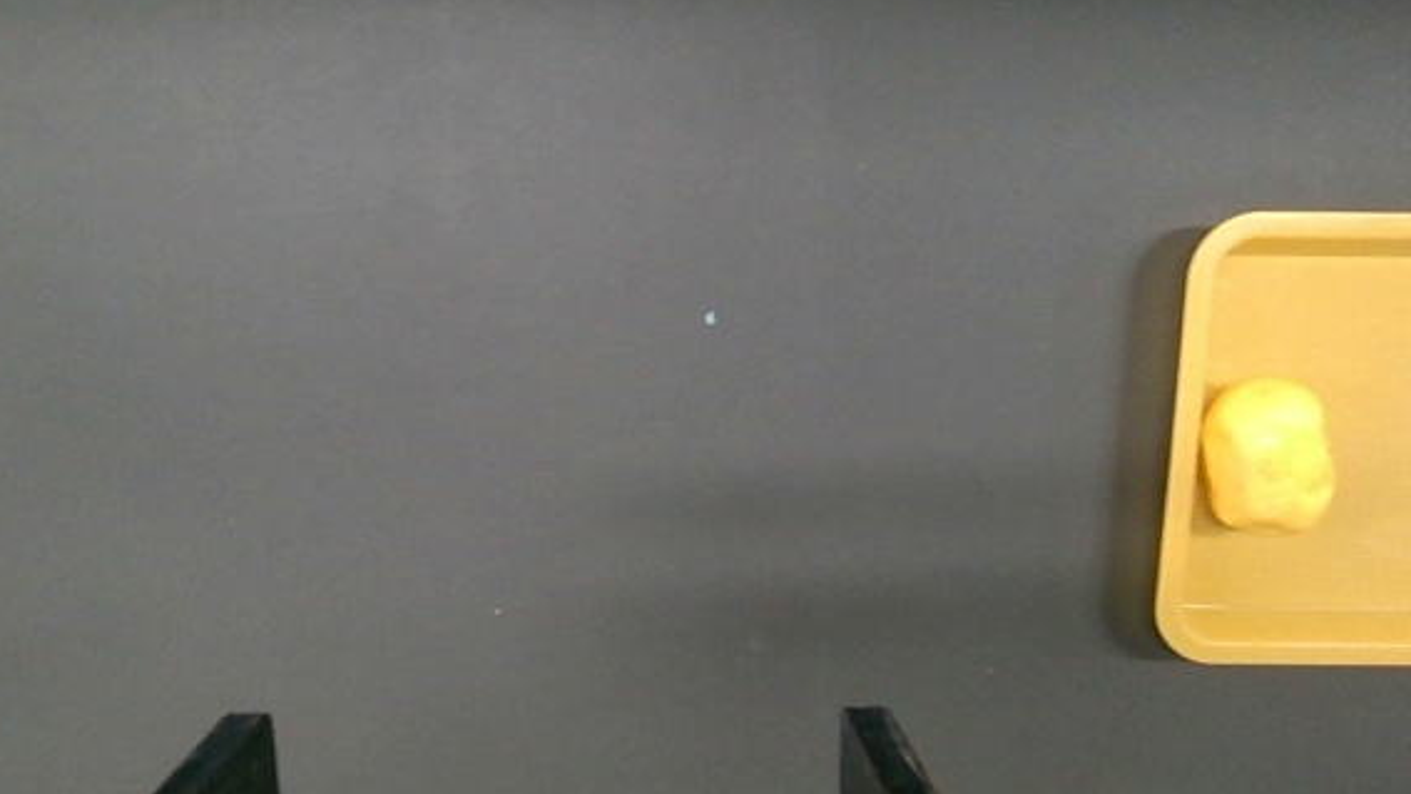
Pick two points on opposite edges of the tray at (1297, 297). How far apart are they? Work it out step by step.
Real size ≈ 26.7 cm
Edge pixels: (1284, 212), (1284, 660)
Apparent size = 660 - 212 = 448 px
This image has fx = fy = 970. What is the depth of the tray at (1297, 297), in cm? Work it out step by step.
Depth = focal length * real size / apparent size = 970 * 26.7 / 448 = 57.8 cm
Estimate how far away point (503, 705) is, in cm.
60.5
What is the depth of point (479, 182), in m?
0.56
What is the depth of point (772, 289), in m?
0.56
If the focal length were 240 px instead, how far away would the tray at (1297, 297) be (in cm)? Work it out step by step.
Depth = focal length * real size / apparent size = 240 * 26.7 / 448 = 14.3 cm
